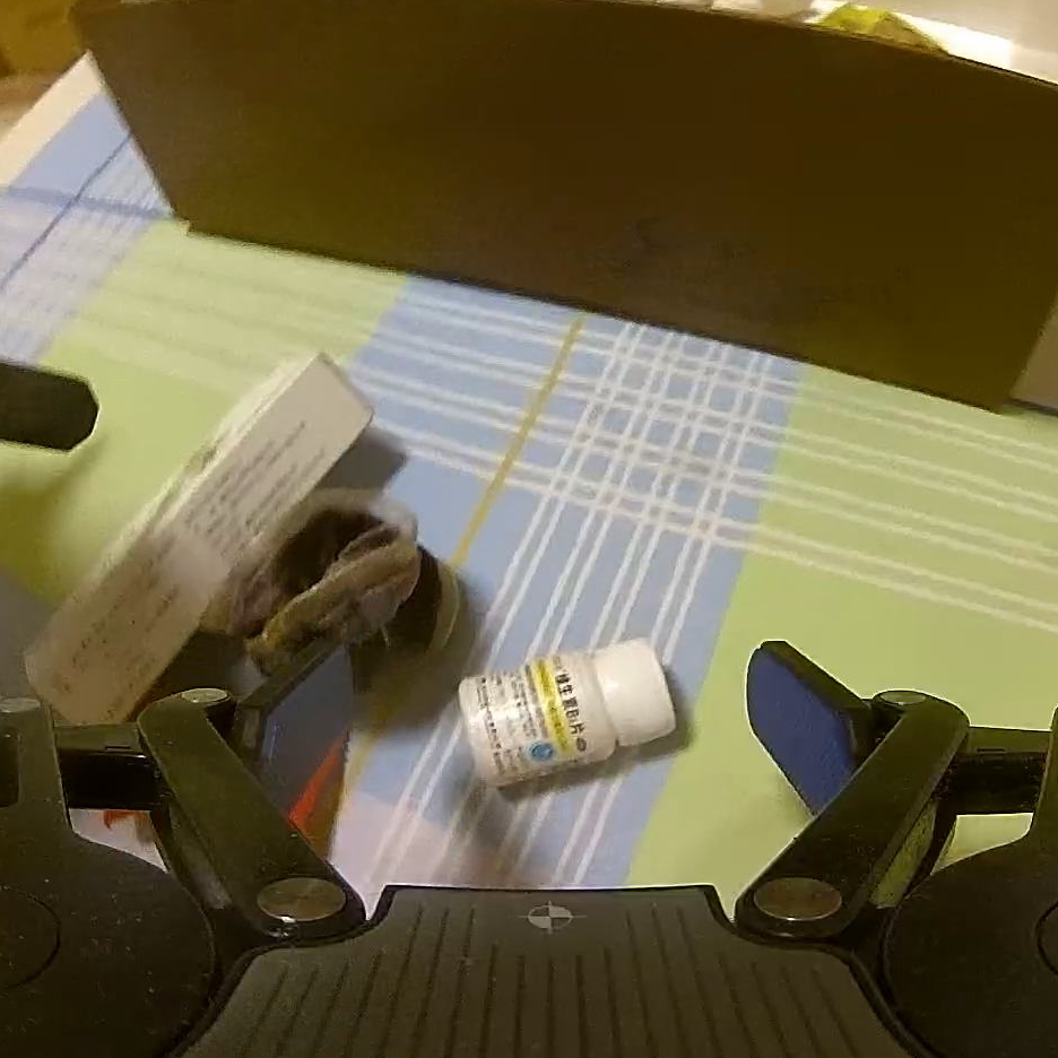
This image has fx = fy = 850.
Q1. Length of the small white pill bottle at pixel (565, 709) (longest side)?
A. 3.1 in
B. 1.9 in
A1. B

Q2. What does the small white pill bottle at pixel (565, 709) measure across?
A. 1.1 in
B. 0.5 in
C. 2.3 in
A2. A

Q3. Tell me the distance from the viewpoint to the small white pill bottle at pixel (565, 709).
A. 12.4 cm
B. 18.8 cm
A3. B

